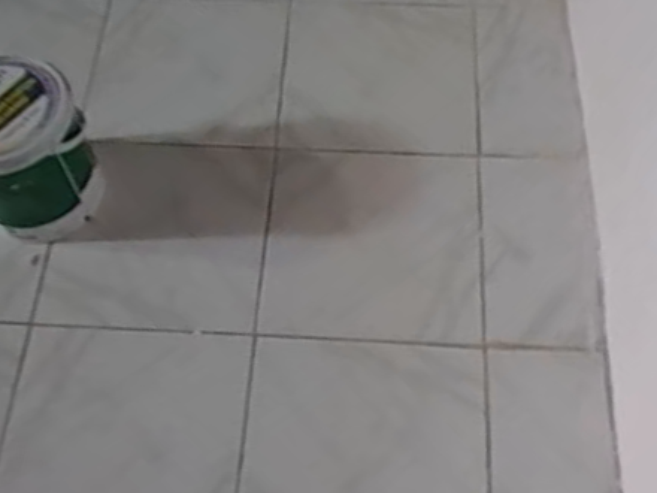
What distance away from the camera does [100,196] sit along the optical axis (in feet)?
3.76

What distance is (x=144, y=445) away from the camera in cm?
103.0

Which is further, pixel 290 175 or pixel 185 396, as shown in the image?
pixel 290 175

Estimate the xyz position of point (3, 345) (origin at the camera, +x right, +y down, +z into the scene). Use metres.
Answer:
(-0.421, 0.129, 1.104)

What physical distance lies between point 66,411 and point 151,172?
1.094 ft

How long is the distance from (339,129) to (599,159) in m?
0.36

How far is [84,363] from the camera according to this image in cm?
107.5

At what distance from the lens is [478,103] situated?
4.190 feet

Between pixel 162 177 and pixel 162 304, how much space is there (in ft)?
0.60

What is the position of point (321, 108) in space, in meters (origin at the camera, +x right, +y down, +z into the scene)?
(-0.010, -0.203, 1.254)

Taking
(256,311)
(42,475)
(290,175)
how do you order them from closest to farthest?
1. (42,475)
2. (256,311)
3. (290,175)

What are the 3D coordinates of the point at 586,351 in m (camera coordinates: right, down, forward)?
(0.325, 0.133, 1.075)

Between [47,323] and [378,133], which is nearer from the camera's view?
[47,323]

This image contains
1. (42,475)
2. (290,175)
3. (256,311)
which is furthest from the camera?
(290,175)

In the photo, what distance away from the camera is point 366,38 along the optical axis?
1252 millimetres

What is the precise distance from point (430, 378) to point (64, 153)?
53.3cm

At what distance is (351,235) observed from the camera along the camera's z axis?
1.17m

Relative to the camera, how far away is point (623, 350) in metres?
1.07

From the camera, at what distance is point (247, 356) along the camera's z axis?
42.59 inches

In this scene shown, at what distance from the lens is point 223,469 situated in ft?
3.31

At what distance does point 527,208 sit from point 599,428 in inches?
12.23

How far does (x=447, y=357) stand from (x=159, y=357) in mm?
366
